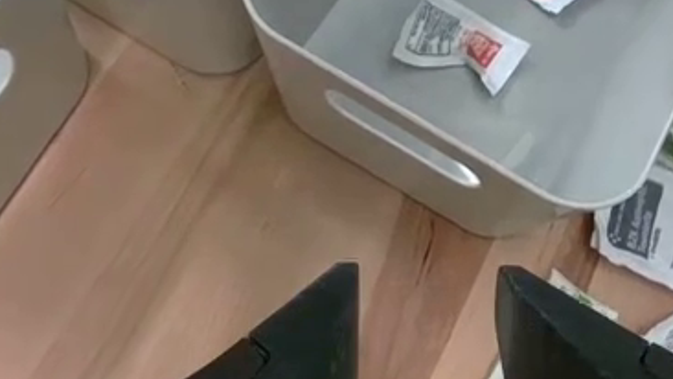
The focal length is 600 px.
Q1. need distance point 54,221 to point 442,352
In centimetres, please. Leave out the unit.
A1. 16.0

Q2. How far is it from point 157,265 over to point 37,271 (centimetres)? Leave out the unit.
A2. 4.4

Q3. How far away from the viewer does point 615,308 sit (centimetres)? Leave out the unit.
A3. 23.6

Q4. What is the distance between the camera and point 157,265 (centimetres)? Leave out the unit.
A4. 23.6

